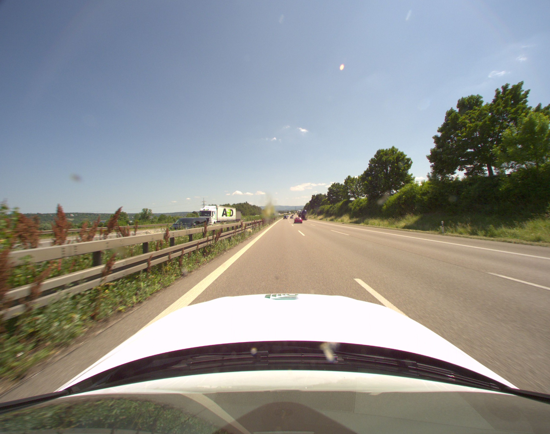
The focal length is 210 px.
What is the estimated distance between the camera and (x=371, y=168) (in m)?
43.3

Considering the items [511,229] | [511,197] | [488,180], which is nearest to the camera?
[511,229]

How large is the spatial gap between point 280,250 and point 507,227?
16.8m

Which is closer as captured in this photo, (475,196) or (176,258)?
(176,258)

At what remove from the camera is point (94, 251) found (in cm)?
356

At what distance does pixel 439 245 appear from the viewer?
10549mm

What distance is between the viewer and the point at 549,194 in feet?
48.9

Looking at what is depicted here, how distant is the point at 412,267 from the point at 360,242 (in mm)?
6070

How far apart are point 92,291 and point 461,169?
34.1m

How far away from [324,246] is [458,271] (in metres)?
5.64

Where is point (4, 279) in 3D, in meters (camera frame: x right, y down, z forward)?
(-2.71, 0.63, 2.04)

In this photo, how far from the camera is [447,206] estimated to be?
2425 cm

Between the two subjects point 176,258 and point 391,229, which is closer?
point 176,258

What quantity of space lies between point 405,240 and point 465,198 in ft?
48.1

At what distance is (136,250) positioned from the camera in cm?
593

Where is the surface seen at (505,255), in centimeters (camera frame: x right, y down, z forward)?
(868, 149, 786)

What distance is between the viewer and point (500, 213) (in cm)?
1781

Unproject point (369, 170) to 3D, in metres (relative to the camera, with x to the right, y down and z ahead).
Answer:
(19.49, -9.60, 44.16)

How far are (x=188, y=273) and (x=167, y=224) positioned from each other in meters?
4.63

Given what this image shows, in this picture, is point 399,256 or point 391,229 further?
point 391,229

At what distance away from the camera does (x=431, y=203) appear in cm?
2693

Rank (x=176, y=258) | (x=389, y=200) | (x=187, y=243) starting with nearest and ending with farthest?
(x=176, y=258), (x=187, y=243), (x=389, y=200)

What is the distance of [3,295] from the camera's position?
7.95ft
